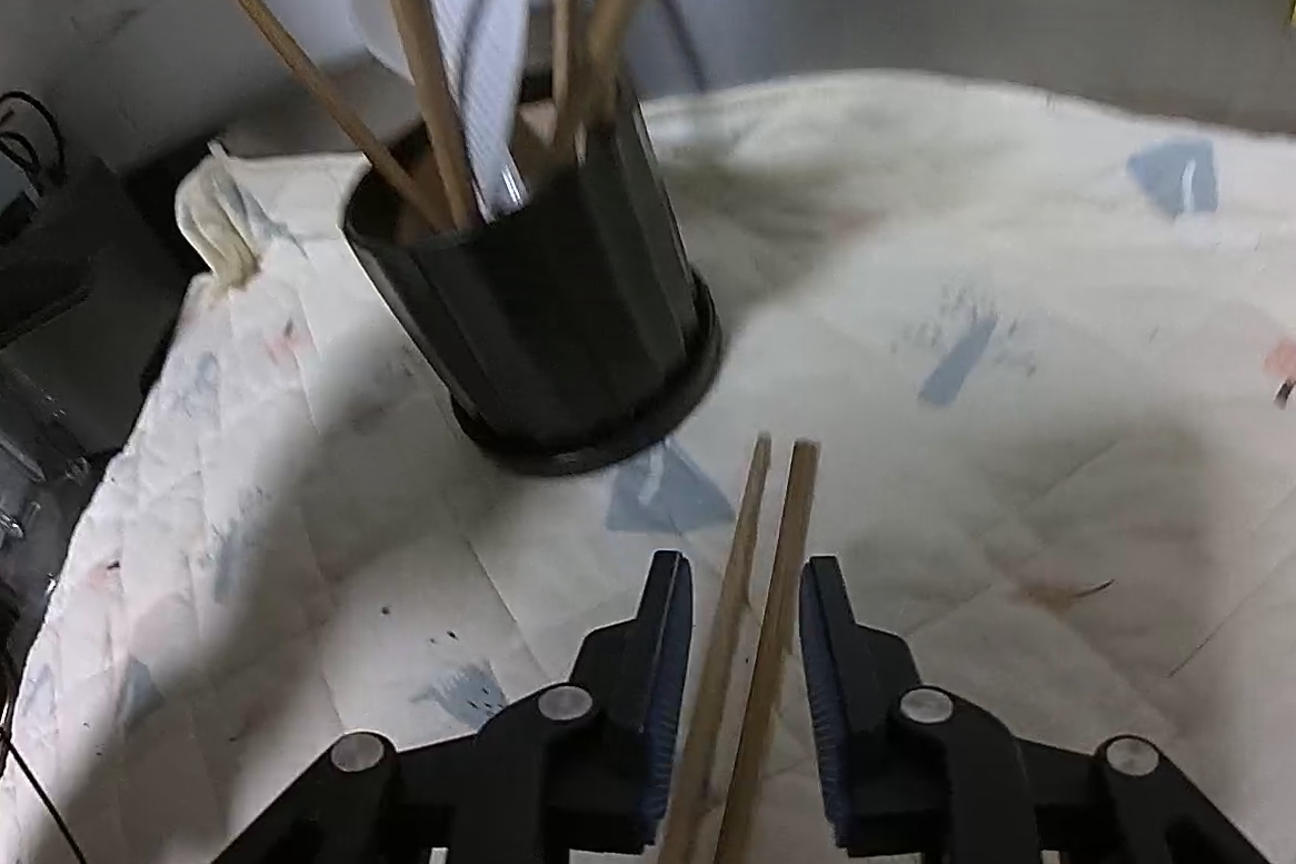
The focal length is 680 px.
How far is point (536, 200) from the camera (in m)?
0.166
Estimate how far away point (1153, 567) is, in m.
0.178
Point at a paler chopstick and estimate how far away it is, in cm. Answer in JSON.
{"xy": [269, 21], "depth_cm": 16.0}
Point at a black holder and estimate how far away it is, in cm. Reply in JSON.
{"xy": [566, 323], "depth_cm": 19.8}
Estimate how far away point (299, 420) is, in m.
0.291
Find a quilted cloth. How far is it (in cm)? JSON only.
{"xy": [1202, 444], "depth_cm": 19.8}
